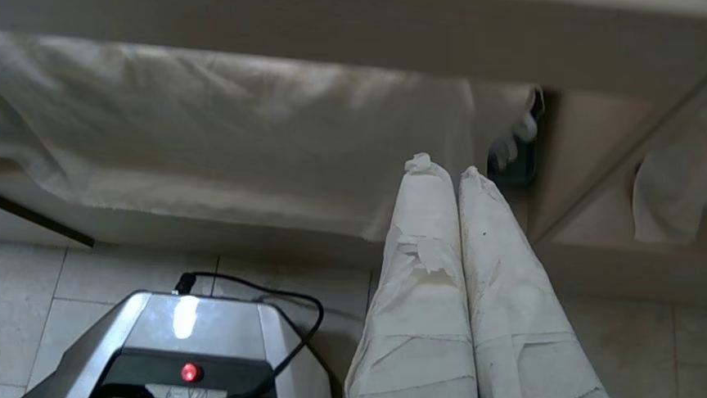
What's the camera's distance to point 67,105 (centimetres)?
From the viewpoint of this photo, point 67,105 is 72.6 centimetres away.

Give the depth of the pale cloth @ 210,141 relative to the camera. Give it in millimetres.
Along the camera's viewing axis, the pale cloth @ 210,141 is 729 millimetres out.

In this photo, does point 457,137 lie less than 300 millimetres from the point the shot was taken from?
nope

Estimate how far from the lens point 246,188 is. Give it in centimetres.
The range from the camera to point 246,188 is 76.5 centimetres.

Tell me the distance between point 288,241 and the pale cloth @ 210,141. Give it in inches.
Taking depth into account, point 288,241 and the pale cloth @ 210,141 are 9.5 inches apart.

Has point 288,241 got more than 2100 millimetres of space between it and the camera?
nope

